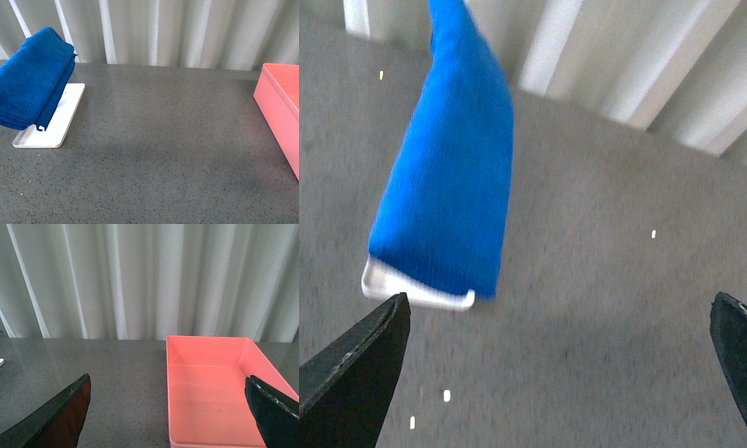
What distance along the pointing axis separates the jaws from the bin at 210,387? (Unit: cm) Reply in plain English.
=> The gripper's remaining advance to be level with the bin at 210,387 is 28.9 centimetres.
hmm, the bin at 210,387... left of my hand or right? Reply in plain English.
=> For alignment with the bin at 210,387, the direction of travel is right.
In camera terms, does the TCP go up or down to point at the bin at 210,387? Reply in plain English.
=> In the wrist camera image, pointing straight at the bin at 210,387 requires the gripper to move down.
